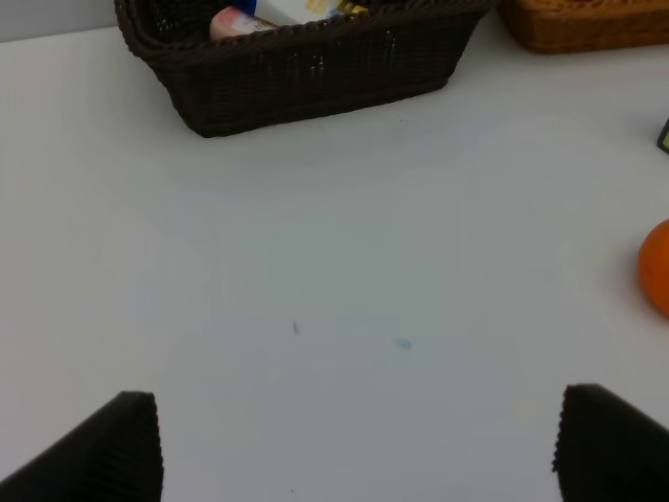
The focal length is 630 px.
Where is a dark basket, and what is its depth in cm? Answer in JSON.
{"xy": [395, 51], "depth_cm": 51.0}
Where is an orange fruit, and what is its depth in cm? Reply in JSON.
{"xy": [653, 253], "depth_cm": 42.3}
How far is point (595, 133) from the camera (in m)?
0.546
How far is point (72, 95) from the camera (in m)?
0.563
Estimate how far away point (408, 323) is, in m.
0.432
